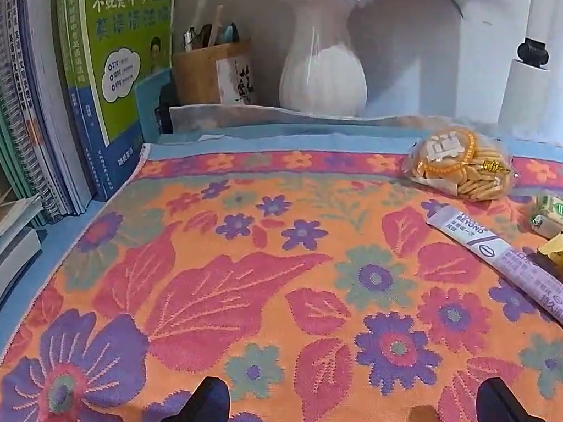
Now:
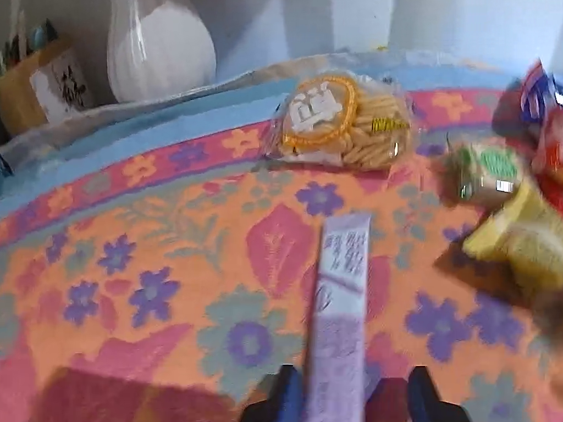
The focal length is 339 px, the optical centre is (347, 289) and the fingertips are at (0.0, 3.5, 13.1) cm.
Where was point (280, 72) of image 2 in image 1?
[415, 122]
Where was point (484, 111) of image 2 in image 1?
out of view
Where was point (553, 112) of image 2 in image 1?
out of view
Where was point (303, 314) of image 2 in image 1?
[418, 270]
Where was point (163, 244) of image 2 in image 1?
[315, 208]
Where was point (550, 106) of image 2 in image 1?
out of view
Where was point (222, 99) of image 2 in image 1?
[370, 130]
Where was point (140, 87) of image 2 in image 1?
[309, 101]
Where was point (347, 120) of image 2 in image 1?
[466, 159]
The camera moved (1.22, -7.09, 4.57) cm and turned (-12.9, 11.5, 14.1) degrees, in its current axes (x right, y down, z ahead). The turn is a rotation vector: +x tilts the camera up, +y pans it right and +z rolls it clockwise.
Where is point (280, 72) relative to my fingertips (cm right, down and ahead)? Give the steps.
Same point in image 1: (415, 122)
Lens distortion: too large to triangulate
Depth by eye ≈ 22.9 cm
Right of the camera ≈ -5.5 cm
Down from the camera ≈ -17.5 cm
Offset = (right, down, depth) - fingertips = (-5.5, -17.5, 22.9) - (0.0, 3.5, 13.1) = (-5.5, -21.0, 9.8) cm
If I closed now, would that point be between the fingertips? no
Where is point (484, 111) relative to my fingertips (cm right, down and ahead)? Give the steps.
Same point in image 1: out of view, so can't triangulate
Depth by eye ≈ 21.3 cm
Right of the camera ≈ 10.2 cm
Down from the camera ≈ -13.3 cm
Offset = (right, down, depth) - fingertips = (10.2, -13.3, 21.3) - (0.0, 3.5, 13.1) = (10.2, -16.8, 8.2) cm
If I closed now, would that point be between the fingertips? no
